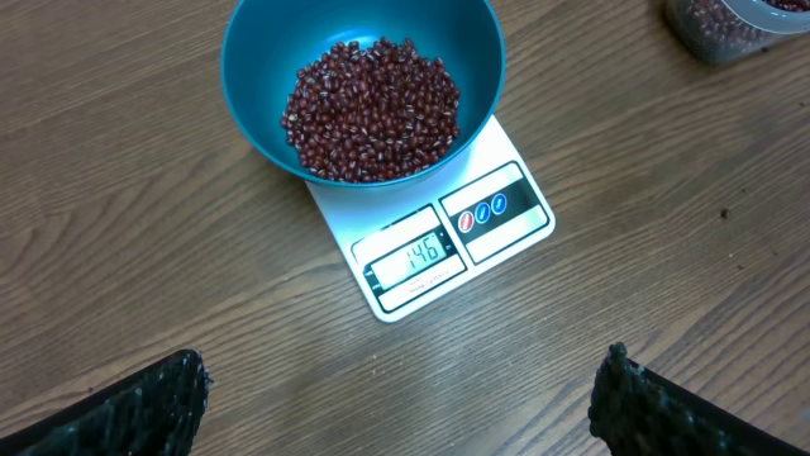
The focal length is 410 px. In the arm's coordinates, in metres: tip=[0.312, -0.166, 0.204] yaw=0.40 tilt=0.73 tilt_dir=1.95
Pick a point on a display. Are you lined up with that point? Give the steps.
Display: pixel (420, 253)
Where the gripper would land if it went straight down: (398, 354)
Gap right in the image: about 0.015 m
Gap up in the image: about 0.071 m
Image right, in the arm's axes = (cos(yaw), sin(yaw)) = (cos(0.40), sin(0.40)) = (0.921, 0.389)
Image up, in the arm's axes = (-sin(yaw), cos(yaw)) = (-0.389, 0.921)
Move = gap right * image right + gap up * image up = 0.015 * (0.921, 0.389) + 0.071 * (-0.389, 0.921) = (-0.014, 0.071) m
Target = tip + move = (0.312, -0.166) + (-0.014, 0.071) = (0.298, -0.095) m
Length of the move = sqrt((-0.014)^2 + 0.071^2) = 0.072 m
Lined up (within 0.02 m)? 0.072 >= 0.02, so no
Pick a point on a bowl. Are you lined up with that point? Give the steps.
Bowl: pixel (282, 32)
Where the gripper would land if it went straight down: (398, 354)
Gap right in the image: about -0.083 m
Gap up in the image: about 0.212 m
Image right, in the arm's axes = (cos(yaw), sin(yaw)) = (cos(0.40), sin(0.40)) = (0.921, 0.389)
Image up, in the arm's axes = (-sin(yaw), cos(yaw)) = (-0.389, 0.921)
Move = gap right * image right + gap up * image up = -0.083 * (0.921, 0.389) + 0.212 * (-0.389, 0.921) = (-0.159, 0.163) m
Target = tip + move = (0.312, -0.166) + (-0.159, 0.163) = (0.153, -0.003) m
Length of the move = sqrt((-0.159)^2 + 0.163^2) = 0.228 m
Lined up (within 0.02 m)? 0.228 >= 0.02, so no
